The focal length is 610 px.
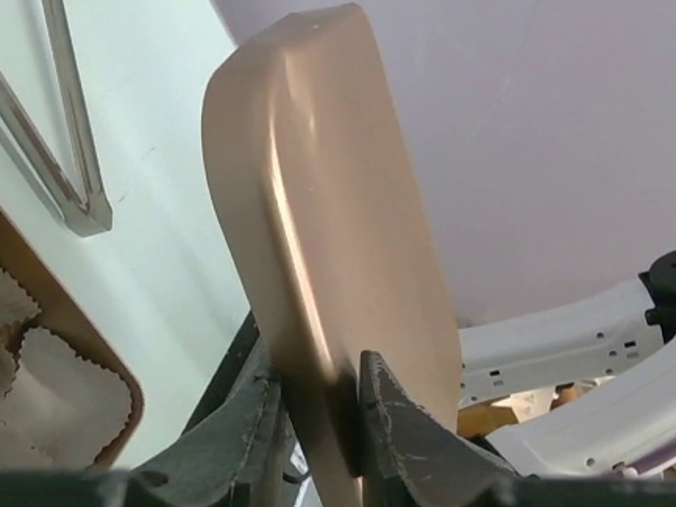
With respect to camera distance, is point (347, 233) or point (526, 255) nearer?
point (347, 233)

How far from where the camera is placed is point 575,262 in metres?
0.812

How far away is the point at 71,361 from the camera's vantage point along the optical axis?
0.360m

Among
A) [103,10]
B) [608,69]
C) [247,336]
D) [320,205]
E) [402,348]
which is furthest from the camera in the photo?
[608,69]

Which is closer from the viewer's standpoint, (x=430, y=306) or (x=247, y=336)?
(x=430, y=306)

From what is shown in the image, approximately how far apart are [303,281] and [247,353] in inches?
18.49

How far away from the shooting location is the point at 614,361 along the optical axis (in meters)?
0.463

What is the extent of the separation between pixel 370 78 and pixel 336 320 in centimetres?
9.4

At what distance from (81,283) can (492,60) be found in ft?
1.626

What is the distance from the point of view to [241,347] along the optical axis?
0.567 meters

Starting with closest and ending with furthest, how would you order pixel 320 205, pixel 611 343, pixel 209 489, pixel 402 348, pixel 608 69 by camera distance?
pixel 209 489, pixel 320 205, pixel 402 348, pixel 611 343, pixel 608 69

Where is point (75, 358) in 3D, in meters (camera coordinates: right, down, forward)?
(-0.158, 0.063, 0.360)

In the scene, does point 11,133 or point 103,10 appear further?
point 103,10

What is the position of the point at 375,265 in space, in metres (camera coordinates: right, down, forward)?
(0.010, 0.004, 0.168)

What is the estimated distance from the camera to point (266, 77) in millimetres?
116

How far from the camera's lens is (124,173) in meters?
0.477

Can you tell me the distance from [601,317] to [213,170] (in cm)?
42.1

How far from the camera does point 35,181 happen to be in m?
0.401

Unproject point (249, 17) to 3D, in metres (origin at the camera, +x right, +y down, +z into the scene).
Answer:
(-0.103, -0.270, 0.717)

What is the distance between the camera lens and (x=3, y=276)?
33.8 cm

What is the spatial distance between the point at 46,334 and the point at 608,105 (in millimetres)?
613

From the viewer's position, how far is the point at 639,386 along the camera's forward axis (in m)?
0.385

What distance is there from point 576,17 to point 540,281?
347 millimetres
